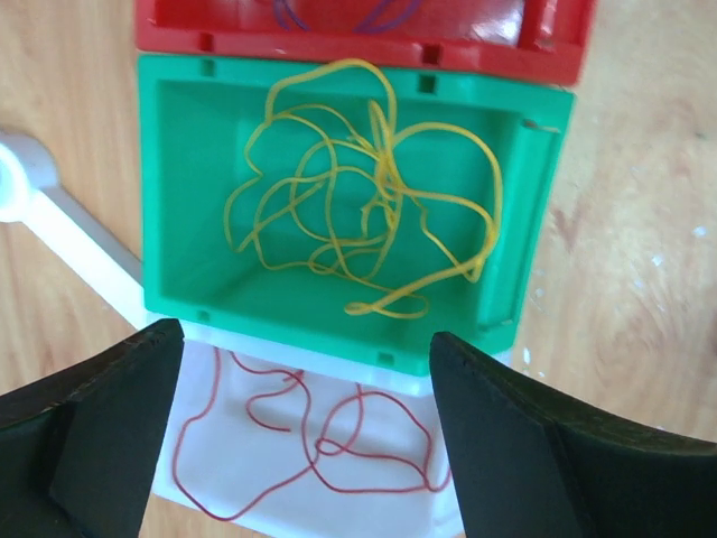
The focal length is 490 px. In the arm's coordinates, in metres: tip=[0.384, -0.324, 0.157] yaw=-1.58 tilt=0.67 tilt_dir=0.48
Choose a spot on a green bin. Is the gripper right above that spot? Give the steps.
Green bin: pixel (171, 223)
Going straight down, the gripper lands at: (391, 243)
Offset right in the picture ≈ -0.095 m
Offset up in the picture ≈ 0.015 m
Picture right, in the arm's axes = (cos(yaw), sin(yaw)) = (cos(-1.58), sin(-1.58)) = (-0.009, -1.000)
Picture up, in the arm's axes = (-sin(yaw), cos(yaw)) = (1.000, -0.009)
Move = offset right × picture right + offset up × picture up = -0.095 × (-0.009, -1.000) + 0.015 × (1.000, -0.009) = (0.016, 0.095) m
New position = tip + move = (0.384, -0.324) + (0.016, 0.095) = (0.400, -0.229) m
Distance to move = √(0.016² + 0.095²) = 0.096 m
Lined up (within 0.02 m)? 0.096 ≥ 0.02, so no
